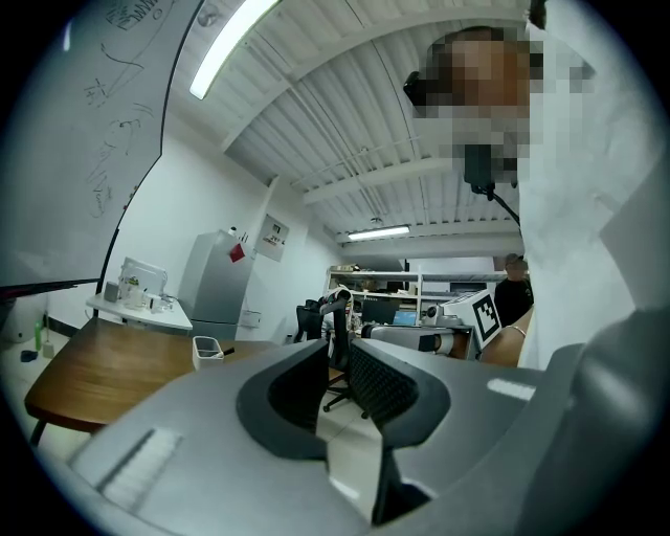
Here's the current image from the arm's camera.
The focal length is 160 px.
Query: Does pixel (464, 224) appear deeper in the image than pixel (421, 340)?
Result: Yes
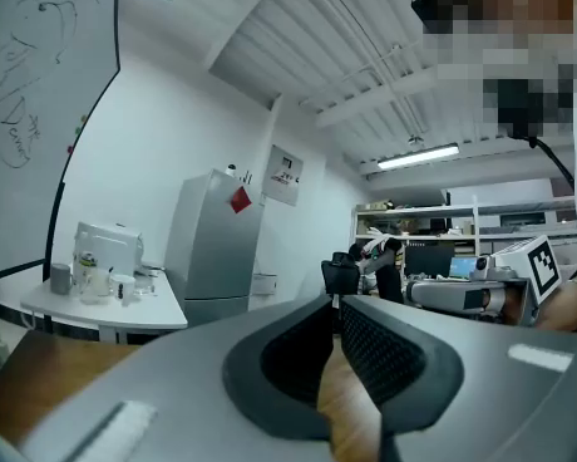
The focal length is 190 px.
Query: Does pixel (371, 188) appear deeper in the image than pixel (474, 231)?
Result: Yes
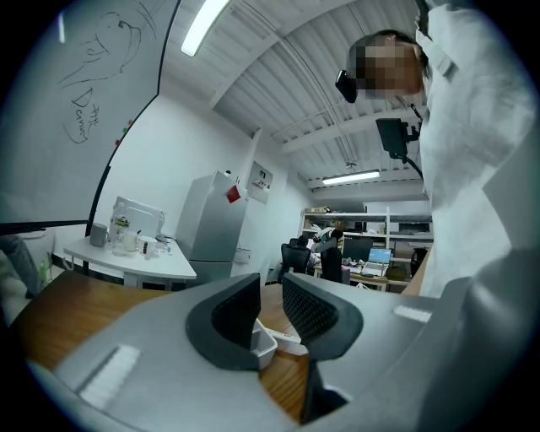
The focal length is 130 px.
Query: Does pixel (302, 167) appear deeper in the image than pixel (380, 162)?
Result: Yes
